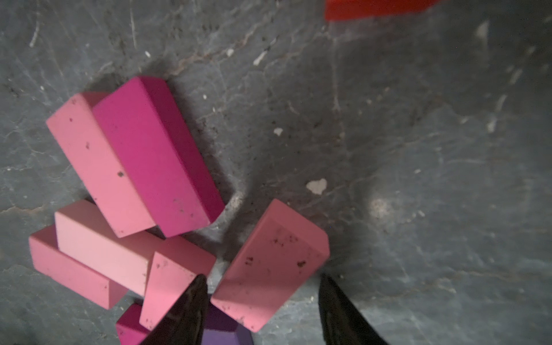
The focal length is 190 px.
Width across the light pink block at (284, 252), please. (Unit: inches)
=> 1.2 inches
Who's closer to the camera, the red block at (342, 13) or the light pink block at (284, 252)?
=> The red block
